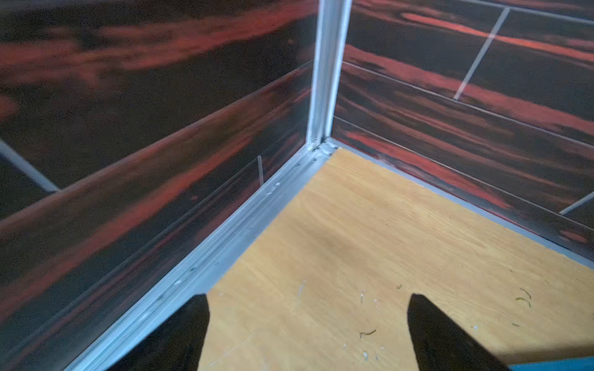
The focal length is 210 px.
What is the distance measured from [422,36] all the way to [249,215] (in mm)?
385

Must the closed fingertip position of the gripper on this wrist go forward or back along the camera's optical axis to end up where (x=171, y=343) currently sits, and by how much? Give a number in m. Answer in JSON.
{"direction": "back", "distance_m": 0.026}

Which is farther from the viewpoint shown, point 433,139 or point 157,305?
point 433,139

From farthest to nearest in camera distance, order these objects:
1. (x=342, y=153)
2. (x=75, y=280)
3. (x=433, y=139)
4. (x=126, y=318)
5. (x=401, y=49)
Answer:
(x=342, y=153) → (x=433, y=139) → (x=401, y=49) → (x=126, y=318) → (x=75, y=280)

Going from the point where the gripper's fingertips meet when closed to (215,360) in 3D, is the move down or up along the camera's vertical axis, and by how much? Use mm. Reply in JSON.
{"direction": "down", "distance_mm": 130}

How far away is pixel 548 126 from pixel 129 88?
508mm

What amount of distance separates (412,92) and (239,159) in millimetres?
315

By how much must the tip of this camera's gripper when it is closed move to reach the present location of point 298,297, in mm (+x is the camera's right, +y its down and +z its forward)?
(-8, 87, 181)

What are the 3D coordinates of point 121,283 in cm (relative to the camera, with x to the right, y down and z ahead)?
(-22.4, 11.0, 25.3)

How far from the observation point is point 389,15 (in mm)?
318

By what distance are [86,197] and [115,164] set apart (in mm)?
35

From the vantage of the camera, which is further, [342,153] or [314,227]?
[342,153]

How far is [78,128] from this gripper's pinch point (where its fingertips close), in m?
0.22

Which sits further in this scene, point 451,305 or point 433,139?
point 433,139

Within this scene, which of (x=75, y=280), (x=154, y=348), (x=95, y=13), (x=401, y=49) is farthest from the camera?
(x=401, y=49)

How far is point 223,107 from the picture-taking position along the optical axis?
0.905ft

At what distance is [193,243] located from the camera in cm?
33.1

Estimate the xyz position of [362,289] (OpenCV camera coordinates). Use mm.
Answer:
(80, 132, 288)

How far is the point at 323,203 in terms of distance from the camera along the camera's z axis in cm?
38.0

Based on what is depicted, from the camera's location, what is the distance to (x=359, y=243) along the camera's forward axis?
33.2 centimetres

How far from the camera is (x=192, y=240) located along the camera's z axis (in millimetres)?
326

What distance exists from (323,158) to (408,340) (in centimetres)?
32.8

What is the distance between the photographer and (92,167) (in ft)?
0.60

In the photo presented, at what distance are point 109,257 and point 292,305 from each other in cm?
21.5

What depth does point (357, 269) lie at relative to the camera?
0.31 m

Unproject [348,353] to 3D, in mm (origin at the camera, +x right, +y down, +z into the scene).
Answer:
(52, 181, 242)

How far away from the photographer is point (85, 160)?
0.18 m
